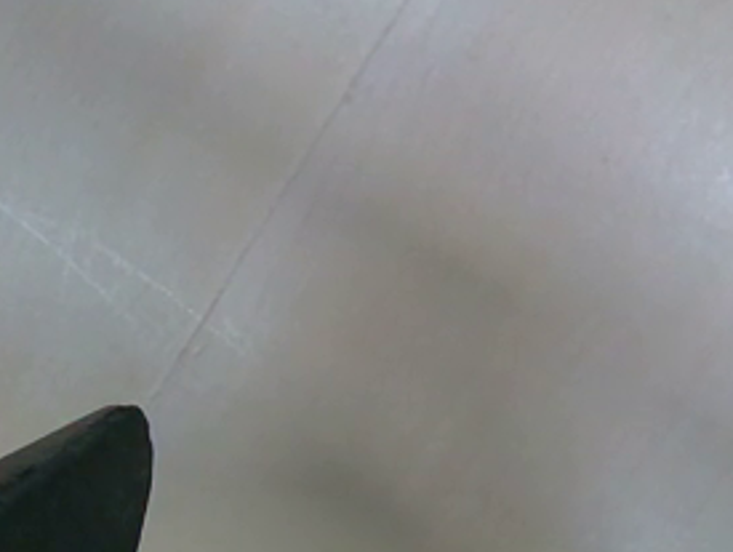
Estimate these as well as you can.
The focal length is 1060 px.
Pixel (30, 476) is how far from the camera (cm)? 11.8 centimetres
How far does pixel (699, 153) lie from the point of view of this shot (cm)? 21.8 centimetres
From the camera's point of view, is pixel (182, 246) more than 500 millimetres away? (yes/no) No
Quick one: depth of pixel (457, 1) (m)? 0.218 metres
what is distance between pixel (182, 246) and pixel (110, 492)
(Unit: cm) 9.7 centimetres
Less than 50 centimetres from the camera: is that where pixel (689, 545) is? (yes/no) Yes
